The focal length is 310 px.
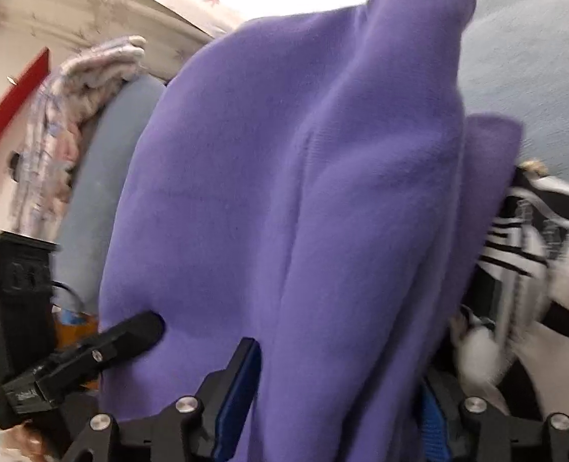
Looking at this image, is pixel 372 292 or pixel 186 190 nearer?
pixel 372 292

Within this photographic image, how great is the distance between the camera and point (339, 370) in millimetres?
80

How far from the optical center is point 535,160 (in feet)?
0.58

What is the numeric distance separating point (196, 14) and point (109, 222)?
0.90m

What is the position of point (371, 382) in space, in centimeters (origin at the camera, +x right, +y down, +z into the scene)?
(2.5, 4.5, 8.2)

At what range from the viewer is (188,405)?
7.9 cm

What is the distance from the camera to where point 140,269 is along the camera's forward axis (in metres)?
0.16

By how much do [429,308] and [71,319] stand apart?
0.69 metres

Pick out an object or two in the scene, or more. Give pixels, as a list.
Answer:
- black-and-white garment (566, 269)

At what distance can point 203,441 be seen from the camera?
0.07 metres

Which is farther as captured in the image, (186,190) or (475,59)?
(475,59)

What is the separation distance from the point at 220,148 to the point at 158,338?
10.8 centimetres

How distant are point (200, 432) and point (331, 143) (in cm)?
9.7

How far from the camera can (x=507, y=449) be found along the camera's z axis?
0.05 m

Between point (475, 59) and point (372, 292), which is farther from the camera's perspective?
point (475, 59)

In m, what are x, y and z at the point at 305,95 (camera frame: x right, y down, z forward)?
(0.008, -0.062, 0.132)

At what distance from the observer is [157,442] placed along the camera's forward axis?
0.205 feet

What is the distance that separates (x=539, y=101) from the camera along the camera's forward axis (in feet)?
0.62
